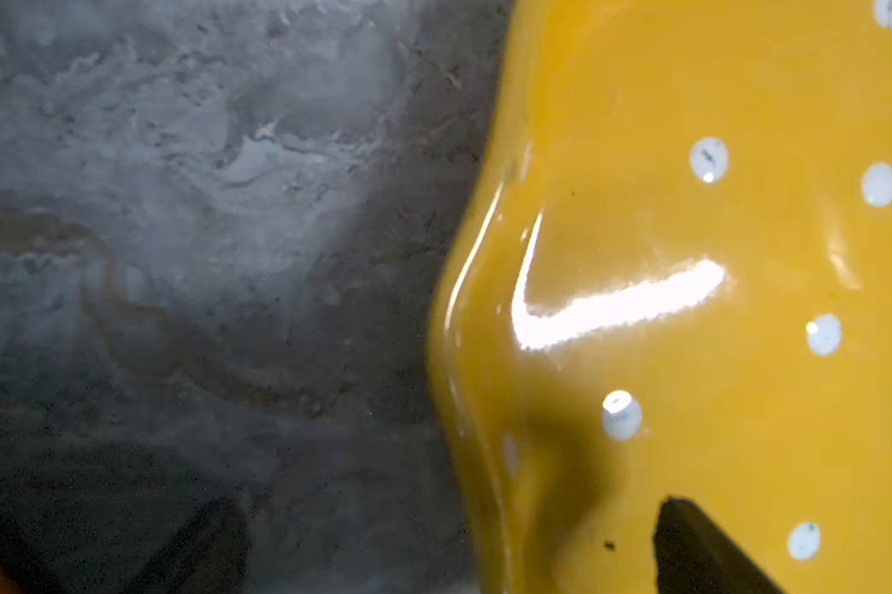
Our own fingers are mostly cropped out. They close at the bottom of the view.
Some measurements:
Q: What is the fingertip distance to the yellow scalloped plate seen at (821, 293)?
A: approx. 0.085 m
